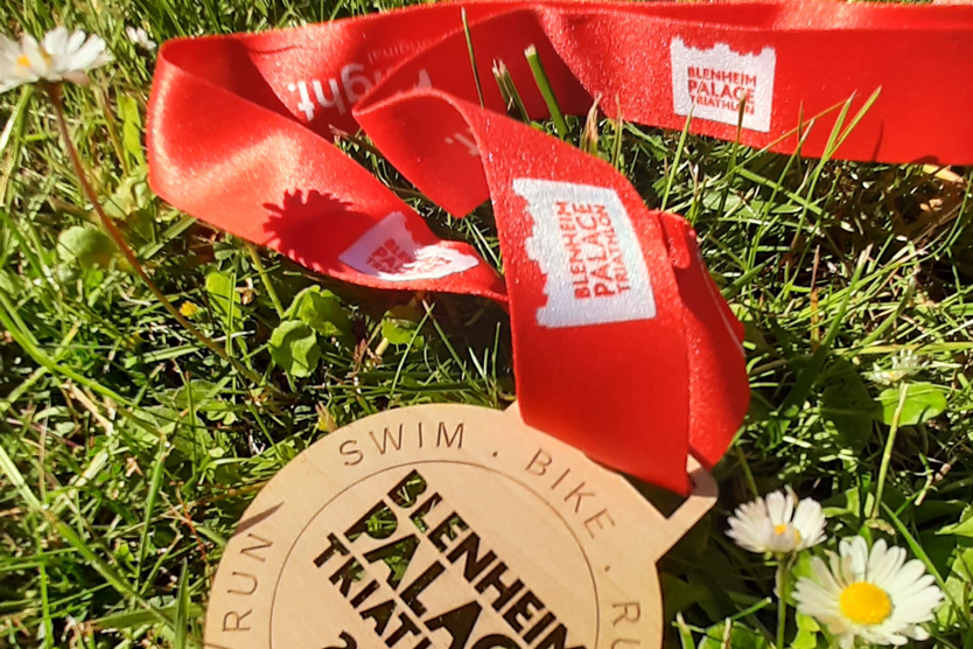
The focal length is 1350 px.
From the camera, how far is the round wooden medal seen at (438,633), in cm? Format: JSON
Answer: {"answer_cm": 19.3}
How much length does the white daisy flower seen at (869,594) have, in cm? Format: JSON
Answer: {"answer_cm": 2.0}
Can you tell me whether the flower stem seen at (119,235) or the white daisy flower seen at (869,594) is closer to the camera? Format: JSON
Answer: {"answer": "white daisy flower"}
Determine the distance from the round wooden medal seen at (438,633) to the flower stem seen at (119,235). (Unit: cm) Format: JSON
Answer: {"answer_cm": 9.8}
